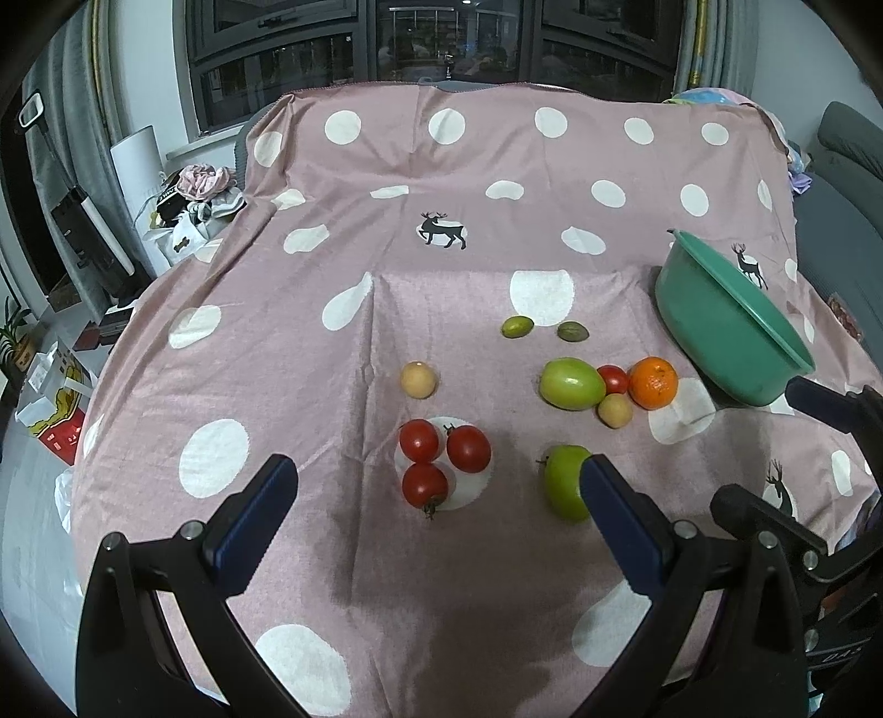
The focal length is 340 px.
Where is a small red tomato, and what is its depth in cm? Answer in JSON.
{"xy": [418, 437], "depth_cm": 21.3}
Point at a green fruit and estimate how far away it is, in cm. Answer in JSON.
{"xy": [572, 385], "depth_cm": 23.2}
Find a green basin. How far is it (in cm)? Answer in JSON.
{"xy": [722, 320], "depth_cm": 19.7}
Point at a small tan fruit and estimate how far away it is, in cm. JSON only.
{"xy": [614, 410], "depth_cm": 22.9}
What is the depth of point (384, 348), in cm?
27.2
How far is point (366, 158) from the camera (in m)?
0.53
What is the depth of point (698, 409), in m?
0.22
